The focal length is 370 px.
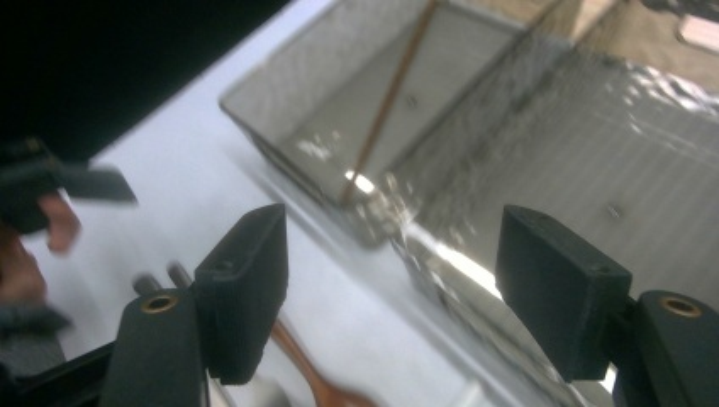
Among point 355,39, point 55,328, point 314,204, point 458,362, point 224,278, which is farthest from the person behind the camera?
point 355,39

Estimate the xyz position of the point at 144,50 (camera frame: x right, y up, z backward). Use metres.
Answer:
(-0.574, 0.418, -0.984)

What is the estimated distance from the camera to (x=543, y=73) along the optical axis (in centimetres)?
31.2

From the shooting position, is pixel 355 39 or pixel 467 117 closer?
pixel 467 117

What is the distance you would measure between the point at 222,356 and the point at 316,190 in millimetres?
166

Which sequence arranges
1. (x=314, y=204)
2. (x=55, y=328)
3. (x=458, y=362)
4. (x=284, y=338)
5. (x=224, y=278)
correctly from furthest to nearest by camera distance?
(x=314, y=204), (x=284, y=338), (x=458, y=362), (x=55, y=328), (x=224, y=278)

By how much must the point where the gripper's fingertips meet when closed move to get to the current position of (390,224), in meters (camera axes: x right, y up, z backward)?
(0.015, -0.006, -0.155)

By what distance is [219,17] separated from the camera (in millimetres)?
1084

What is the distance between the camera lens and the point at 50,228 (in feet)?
0.722

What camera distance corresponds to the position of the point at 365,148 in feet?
1.057

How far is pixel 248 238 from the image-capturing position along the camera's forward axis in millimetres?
81

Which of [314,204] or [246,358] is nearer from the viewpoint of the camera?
[246,358]

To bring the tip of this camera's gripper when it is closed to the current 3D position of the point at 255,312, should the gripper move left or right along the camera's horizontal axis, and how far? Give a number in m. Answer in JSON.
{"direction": "left", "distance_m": 0.029}

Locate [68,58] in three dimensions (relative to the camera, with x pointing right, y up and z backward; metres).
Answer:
(-0.692, 0.350, -0.873)

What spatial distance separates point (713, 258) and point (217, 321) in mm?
291

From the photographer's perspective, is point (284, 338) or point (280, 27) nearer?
point (284, 338)

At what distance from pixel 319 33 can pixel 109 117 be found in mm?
964

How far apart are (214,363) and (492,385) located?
0.204 metres

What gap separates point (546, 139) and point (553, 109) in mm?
30

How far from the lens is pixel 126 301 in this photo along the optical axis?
1.017ft

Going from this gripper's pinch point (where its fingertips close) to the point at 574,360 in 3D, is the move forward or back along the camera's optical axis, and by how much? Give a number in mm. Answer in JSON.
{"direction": "back", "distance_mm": 41}

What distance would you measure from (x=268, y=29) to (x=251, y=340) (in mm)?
450

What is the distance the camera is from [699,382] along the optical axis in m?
0.048

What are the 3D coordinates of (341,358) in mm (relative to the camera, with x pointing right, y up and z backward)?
(-11, -104, -249)

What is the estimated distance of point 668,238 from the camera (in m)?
0.235

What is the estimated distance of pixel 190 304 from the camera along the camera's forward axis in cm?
6.5

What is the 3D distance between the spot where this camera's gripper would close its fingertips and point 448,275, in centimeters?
16.0
